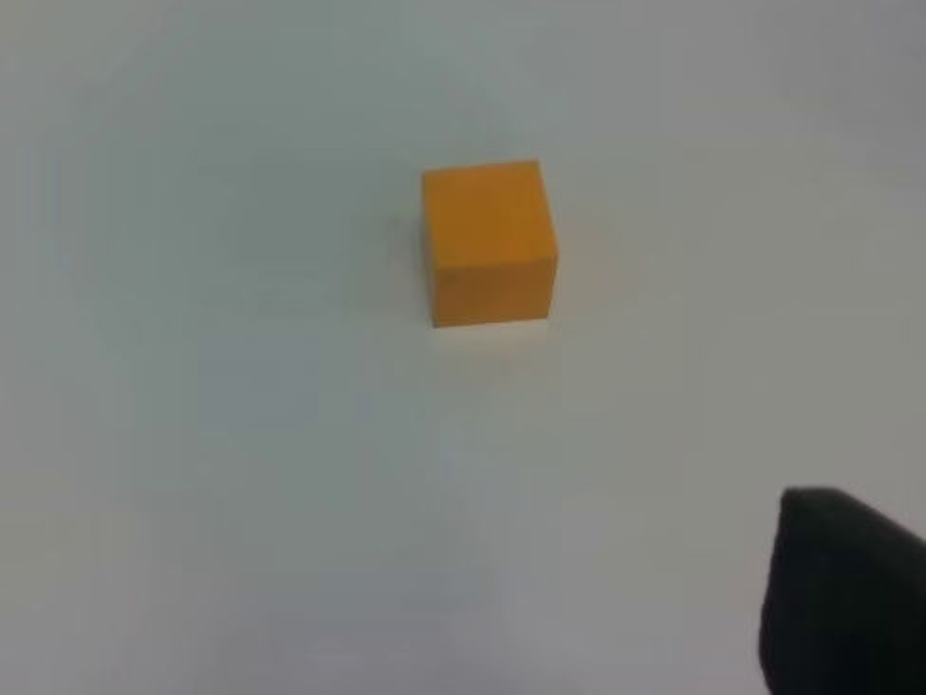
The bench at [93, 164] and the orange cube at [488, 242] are 161 millimetres apart.
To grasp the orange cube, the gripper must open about 41 millimetres.
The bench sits 438 millimetres from the camera.
